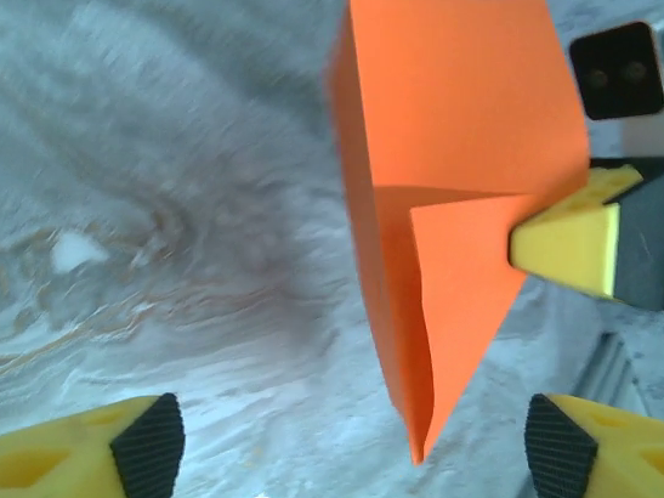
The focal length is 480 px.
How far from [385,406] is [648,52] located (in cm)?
23.9

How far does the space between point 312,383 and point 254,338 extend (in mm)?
46

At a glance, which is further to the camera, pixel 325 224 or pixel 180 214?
pixel 325 224

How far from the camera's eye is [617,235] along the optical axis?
0.560 feet

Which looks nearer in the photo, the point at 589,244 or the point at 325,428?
the point at 589,244

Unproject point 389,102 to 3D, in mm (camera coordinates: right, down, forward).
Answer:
(22, -57, 184)

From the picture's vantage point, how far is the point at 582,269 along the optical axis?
0.17 meters

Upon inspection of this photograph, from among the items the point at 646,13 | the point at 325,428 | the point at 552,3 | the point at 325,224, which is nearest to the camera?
the point at 325,428

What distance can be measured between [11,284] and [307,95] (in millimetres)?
222

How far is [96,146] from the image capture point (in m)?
0.22

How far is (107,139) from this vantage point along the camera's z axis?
22.9 centimetres

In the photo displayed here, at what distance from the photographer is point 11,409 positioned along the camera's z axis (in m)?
0.18

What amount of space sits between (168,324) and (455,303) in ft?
0.44

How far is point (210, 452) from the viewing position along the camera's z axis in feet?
0.73

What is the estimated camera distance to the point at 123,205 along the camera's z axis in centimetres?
22.6

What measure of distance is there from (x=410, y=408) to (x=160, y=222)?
5.81 inches

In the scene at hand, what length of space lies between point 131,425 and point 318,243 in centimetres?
23.5

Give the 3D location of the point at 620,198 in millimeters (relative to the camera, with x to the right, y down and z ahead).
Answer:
(107, -19, 172)

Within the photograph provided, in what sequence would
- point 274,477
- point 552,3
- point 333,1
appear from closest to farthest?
point 274,477 → point 333,1 → point 552,3

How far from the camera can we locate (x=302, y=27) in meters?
0.35

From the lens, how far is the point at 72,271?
0.667 feet

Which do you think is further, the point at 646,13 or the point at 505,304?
the point at 646,13

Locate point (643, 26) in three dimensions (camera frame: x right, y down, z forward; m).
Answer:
(0.128, -0.092, 0.189)
